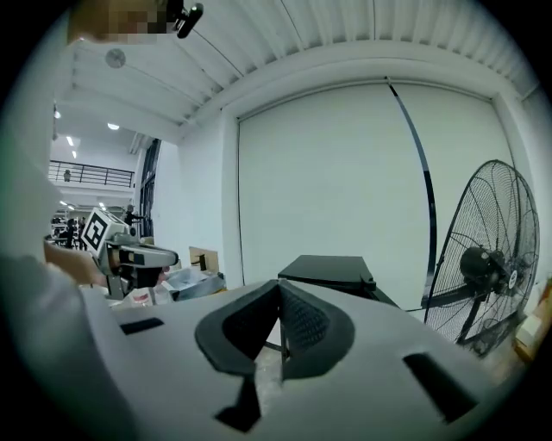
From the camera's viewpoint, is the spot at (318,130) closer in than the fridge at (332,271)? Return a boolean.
False
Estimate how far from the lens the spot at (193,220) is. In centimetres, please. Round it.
Depth: 145 cm.
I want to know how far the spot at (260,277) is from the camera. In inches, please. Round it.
Roughly 50 in from the viewpoint.
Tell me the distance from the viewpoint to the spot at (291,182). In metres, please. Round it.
Around 1.14 m.
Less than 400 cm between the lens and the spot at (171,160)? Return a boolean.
True
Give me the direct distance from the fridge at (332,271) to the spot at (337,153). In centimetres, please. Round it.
94 cm
